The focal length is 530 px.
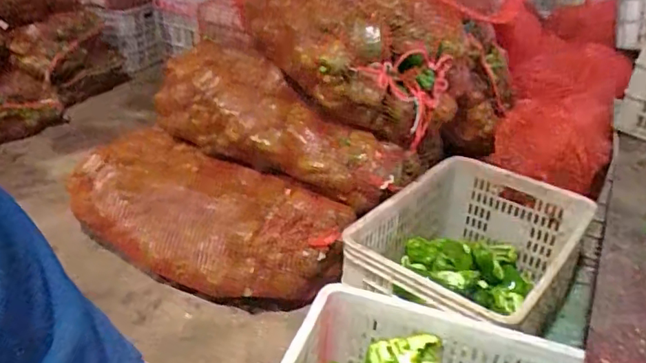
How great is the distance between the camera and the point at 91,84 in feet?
7.468

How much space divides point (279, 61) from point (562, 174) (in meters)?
0.785

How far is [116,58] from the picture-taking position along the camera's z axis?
2.304 metres

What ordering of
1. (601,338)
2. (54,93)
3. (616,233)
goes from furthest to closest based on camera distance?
(54,93) → (616,233) → (601,338)

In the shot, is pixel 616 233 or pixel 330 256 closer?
pixel 616 233

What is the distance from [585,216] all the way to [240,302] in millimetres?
779

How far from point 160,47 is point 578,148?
207.3 cm

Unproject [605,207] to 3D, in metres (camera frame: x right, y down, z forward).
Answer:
(0.647, 0.061, 1.207)

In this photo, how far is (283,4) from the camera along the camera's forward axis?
4.296ft

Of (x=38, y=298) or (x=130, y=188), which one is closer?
(x=38, y=298)

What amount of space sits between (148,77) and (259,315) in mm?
1590

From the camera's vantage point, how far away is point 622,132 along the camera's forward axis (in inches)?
49.24

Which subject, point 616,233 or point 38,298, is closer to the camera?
point 38,298

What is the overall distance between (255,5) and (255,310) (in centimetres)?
87.3

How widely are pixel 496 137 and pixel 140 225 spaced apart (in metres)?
0.926

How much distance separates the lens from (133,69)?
2359 mm

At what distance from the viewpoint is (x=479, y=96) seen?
129.4 centimetres

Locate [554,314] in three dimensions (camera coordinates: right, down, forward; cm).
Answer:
(52.6, 30.4, 120.2)

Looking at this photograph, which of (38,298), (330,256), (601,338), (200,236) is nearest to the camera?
(38,298)

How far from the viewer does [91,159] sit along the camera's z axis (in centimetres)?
138.1

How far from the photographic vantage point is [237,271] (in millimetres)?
1151

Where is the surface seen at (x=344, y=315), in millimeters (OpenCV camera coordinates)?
(37, 235, 921)

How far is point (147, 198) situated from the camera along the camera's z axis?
1292mm
